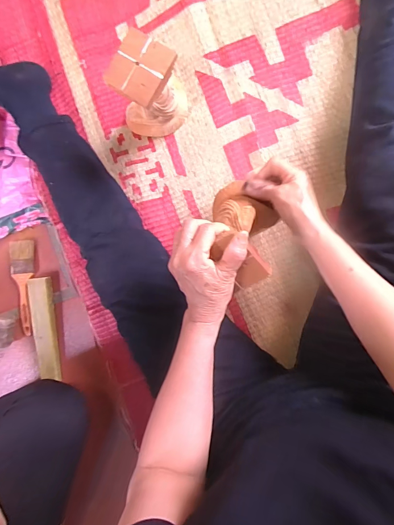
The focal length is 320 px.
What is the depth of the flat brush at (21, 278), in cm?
61.2
